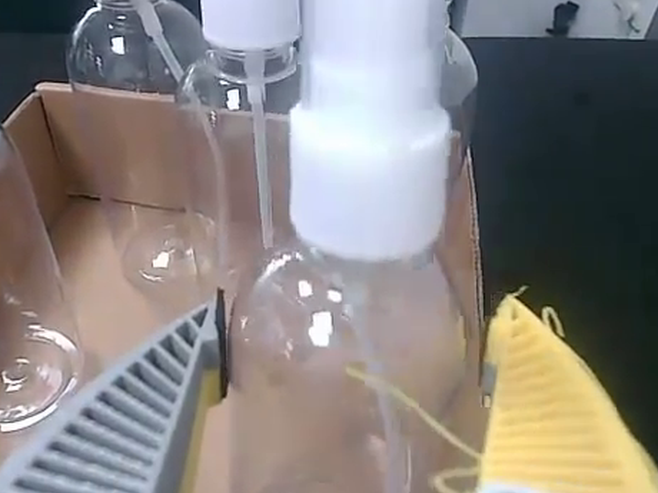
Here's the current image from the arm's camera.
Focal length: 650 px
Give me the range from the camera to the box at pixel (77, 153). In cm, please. 23.7 cm, roughly.
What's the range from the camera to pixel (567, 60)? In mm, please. I'd say 391 mm.
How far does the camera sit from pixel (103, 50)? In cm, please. I'd estimate 16.8 cm.
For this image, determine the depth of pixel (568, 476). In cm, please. 8.5 cm from the camera.
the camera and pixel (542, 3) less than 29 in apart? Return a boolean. false
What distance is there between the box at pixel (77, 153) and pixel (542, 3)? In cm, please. About 154.4 cm.
